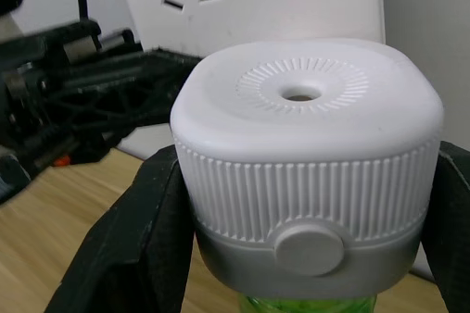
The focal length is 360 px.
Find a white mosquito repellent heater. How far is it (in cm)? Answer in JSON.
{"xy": [306, 139], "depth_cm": 6.2}
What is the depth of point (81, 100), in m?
0.130
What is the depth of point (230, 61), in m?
0.096
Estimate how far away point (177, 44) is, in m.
0.124
